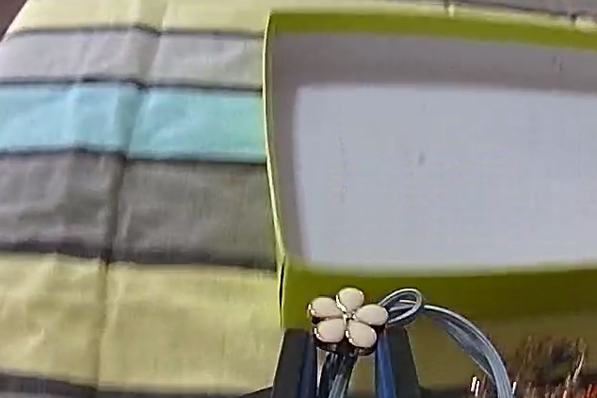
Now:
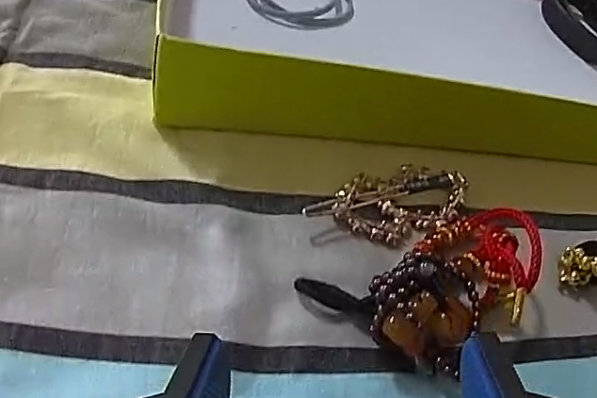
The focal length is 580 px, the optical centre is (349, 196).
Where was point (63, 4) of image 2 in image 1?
[159, 185]
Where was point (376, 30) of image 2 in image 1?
[481, 176]
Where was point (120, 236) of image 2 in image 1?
out of view
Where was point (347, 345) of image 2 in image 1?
out of view
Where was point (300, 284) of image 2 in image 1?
out of view
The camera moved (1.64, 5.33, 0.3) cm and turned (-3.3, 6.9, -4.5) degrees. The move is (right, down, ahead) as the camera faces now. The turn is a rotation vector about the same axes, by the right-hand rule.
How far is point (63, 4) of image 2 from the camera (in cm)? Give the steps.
Match in image 1: (159, 185)
Lens distortion: too large to triangulate
Estimated depth: about 20.6 cm
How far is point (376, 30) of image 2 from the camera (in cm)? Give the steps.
Match in image 1: (481, 176)
Lens distortion: small
Corrected for the turn = (481, 176) rotated by (3.3, -6.9, 4.5) degrees = (412, 151)
Shift in y = 151 - 30 = 121 px
Pixels from centre = 151 - 196 = -45 px
Depth = (focal length * move down - pixels from centre * move ahead) / shift = (580 * 5.33 - (-45) * 0.3) / 121 = (3091.4 - (-13.5)) / 121 = 3104.9 / 121 = 25.7 cm
